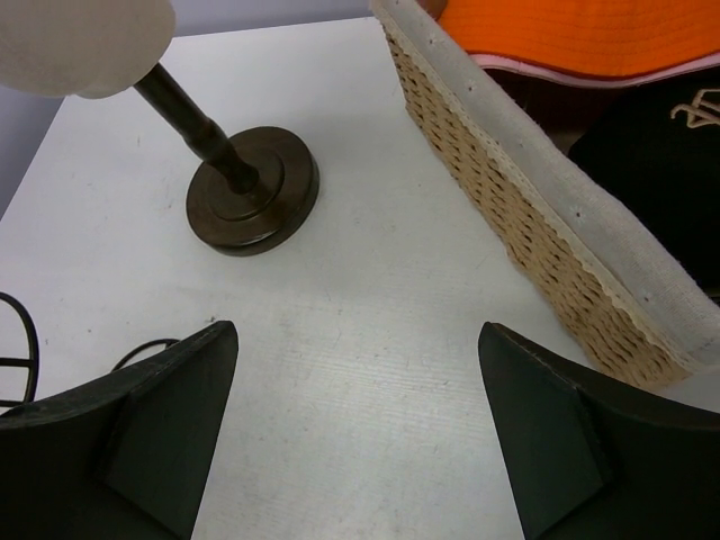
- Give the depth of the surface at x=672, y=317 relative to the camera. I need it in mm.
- approximately 180 mm
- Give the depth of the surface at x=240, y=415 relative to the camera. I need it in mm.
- approximately 402 mm
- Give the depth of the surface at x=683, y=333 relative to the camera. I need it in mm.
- approximately 178 mm
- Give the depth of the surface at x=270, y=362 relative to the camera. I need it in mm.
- approximately 414 mm
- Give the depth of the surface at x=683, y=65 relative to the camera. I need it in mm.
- approximately 262 mm
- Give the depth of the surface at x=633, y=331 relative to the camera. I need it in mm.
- approximately 233 mm
